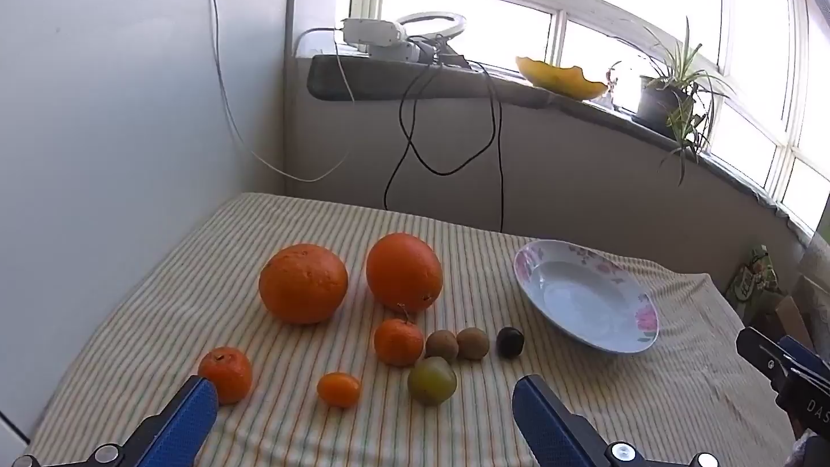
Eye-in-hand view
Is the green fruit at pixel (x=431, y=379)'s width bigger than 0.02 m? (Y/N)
Y
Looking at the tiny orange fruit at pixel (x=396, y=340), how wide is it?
Around 0.037 m
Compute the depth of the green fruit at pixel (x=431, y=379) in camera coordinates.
Around 0.220 m
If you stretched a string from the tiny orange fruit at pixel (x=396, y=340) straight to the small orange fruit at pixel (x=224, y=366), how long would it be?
Around 0.119 m
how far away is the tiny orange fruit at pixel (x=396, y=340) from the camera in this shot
Around 0.246 m
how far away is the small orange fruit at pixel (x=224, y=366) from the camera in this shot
Around 0.208 m
